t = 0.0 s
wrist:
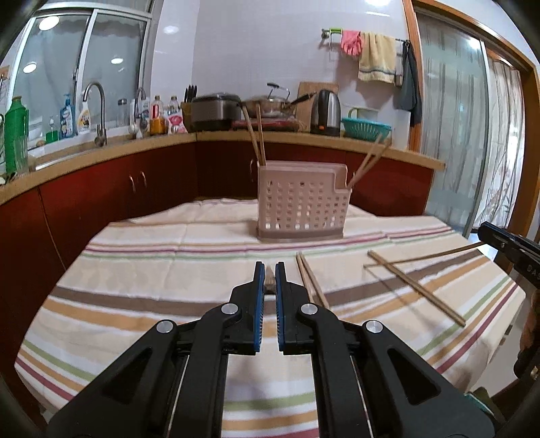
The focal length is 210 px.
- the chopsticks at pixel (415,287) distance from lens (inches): 11
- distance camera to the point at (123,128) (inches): 39
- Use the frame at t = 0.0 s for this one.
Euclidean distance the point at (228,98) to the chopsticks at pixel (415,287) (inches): 47
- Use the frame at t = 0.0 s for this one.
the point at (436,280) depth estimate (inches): 11
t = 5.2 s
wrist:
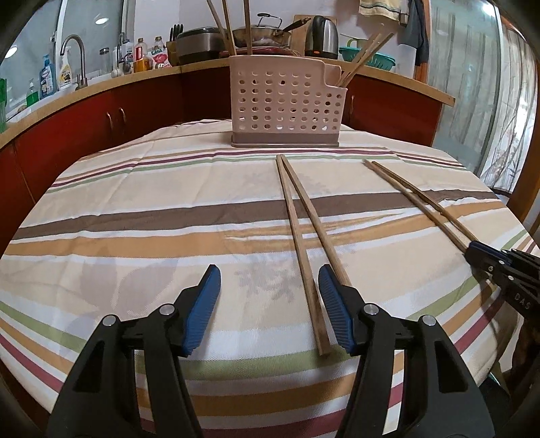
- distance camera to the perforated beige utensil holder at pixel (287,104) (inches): 11
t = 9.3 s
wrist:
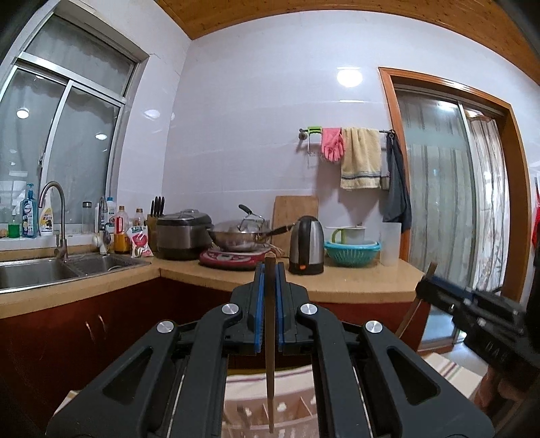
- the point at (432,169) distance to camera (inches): 47
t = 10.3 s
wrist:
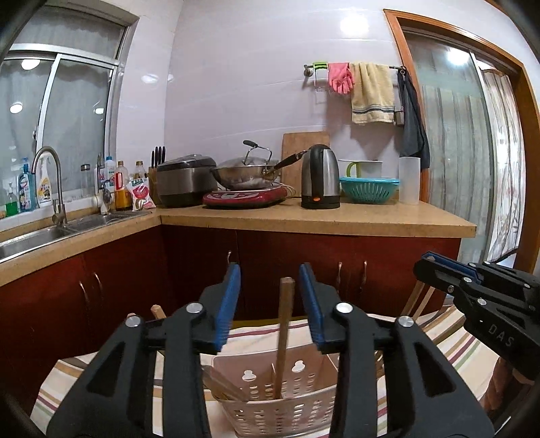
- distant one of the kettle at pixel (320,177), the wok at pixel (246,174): wok
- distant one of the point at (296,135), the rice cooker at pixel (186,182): point at (296,135)
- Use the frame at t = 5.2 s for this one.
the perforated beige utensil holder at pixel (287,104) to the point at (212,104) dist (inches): 27
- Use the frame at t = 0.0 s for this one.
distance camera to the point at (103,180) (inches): 21
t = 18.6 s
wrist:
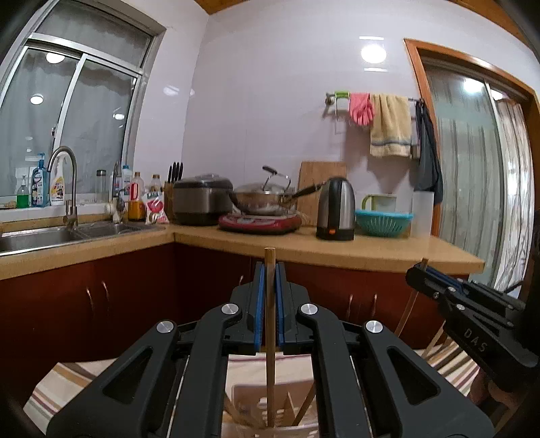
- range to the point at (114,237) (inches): 23
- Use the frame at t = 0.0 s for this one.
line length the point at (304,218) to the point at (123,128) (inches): 51
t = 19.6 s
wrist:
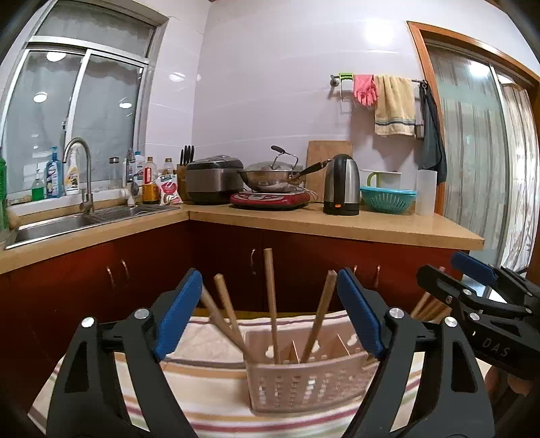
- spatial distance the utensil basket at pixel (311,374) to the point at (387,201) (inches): 31
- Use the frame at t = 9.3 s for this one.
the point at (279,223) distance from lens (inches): 48
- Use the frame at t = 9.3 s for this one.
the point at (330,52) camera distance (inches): 46
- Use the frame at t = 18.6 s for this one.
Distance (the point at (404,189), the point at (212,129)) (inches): 52
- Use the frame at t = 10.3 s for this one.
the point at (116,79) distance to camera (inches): 36
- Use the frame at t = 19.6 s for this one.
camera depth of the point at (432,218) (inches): 28
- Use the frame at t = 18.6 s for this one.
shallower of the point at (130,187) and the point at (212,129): point at (130,187)
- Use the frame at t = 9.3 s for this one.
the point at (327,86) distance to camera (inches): 46
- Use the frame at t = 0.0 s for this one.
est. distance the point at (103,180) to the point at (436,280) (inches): 37
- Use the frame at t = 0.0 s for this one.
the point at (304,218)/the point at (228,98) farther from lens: point at (228,98)
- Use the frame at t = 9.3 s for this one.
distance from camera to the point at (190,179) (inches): 57
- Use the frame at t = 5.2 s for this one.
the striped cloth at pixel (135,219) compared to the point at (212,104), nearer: striped cloth at pixel (135,219)
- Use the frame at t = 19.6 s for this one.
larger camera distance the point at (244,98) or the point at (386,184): point at (244,98)
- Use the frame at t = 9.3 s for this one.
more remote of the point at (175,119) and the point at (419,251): point at (175,119)
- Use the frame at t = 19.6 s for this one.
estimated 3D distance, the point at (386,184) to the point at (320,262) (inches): 20
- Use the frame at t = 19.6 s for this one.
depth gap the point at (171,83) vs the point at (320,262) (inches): 22
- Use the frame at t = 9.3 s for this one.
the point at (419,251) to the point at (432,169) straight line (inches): 25
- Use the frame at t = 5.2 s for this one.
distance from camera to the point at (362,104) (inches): 23
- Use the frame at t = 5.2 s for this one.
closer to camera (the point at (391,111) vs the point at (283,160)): point at (283,160)
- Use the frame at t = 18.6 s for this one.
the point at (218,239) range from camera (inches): 28
